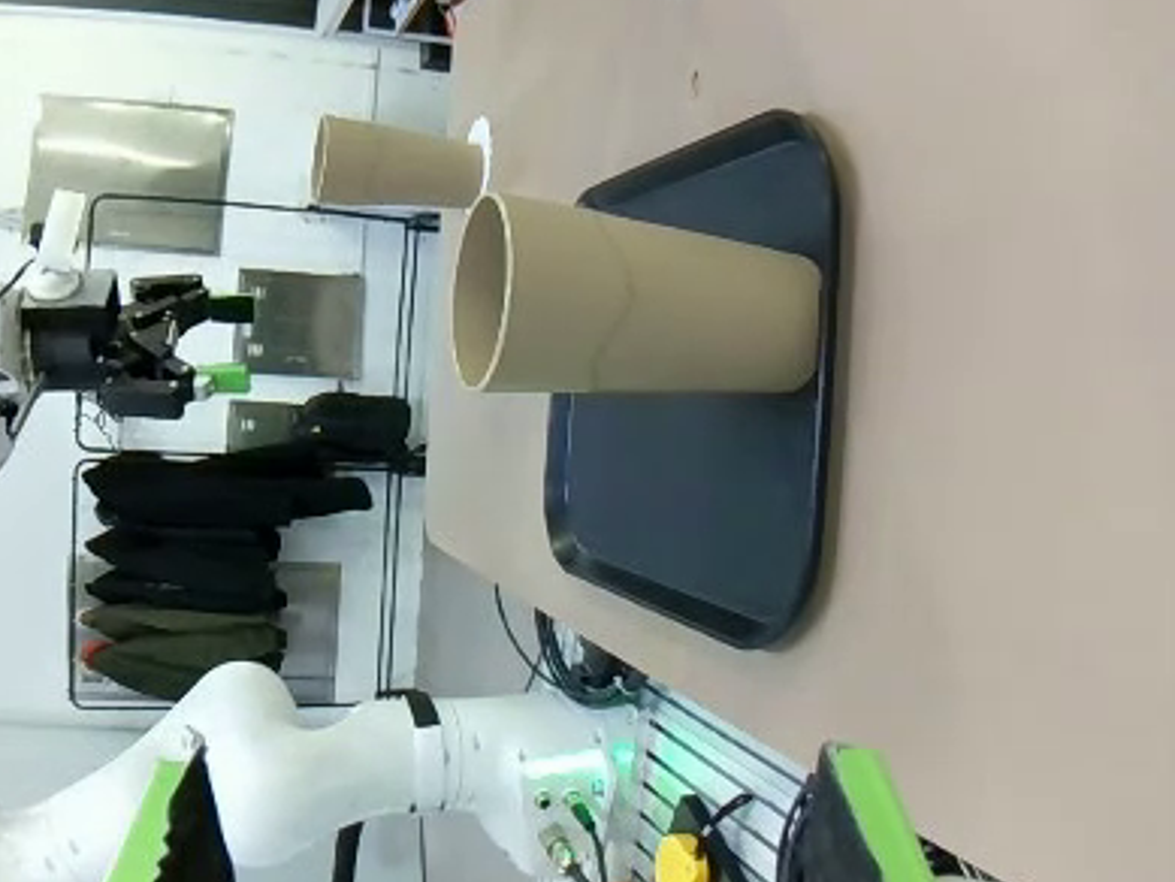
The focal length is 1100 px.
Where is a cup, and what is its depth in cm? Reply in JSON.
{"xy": [578, 300], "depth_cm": 43.1}
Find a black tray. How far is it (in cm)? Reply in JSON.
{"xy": [684, 496], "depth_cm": 61.3}
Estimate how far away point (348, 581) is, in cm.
426.6
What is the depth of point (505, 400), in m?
0.938
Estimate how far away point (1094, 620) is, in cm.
32.2
